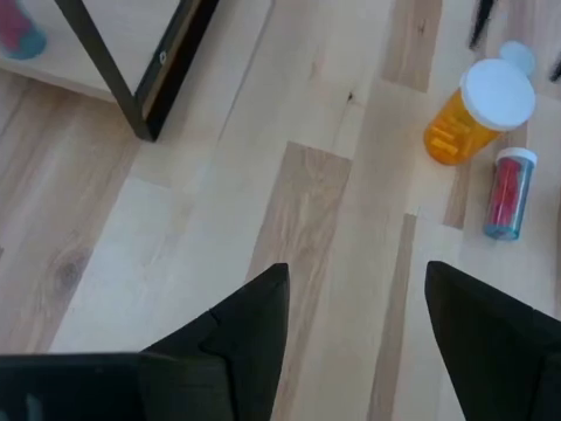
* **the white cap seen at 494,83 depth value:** 22.3 centimetres.
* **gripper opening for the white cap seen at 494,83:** 4.5 centimetres.
